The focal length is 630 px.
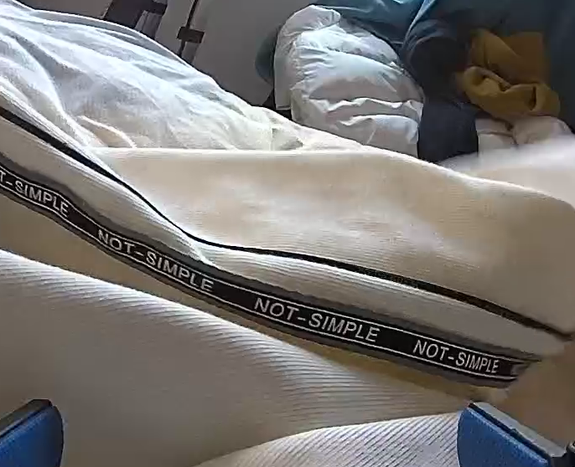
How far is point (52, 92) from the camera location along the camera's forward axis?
0.352 meters

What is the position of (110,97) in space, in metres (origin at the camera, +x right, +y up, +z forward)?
(-0.110, 0.086, 0.376)

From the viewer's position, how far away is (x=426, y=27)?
1236 millimetres

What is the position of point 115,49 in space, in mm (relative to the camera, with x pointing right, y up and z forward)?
(-130, 141, 453)

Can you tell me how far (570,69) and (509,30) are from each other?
0.850ft

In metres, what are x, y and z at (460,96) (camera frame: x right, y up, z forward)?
(0.344, 0.273, 1.196)

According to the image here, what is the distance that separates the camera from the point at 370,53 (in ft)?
3.971

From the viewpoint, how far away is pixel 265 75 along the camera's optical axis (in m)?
1.346

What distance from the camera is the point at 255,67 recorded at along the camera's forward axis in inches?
56.93

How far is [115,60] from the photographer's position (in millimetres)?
437

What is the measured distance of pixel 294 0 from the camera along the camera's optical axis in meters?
1.470

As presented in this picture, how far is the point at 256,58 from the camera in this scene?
134.1cm

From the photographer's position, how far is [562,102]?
1.601 meters
